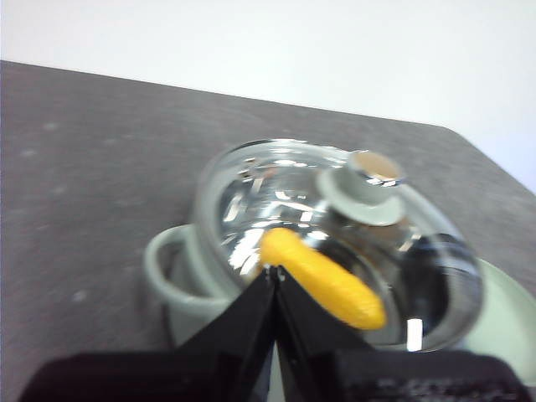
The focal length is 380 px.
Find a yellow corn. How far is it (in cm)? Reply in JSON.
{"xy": [322, 279], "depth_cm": 33.1}
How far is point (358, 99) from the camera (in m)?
0.94
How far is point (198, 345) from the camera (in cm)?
8.1
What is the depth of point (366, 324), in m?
0.33
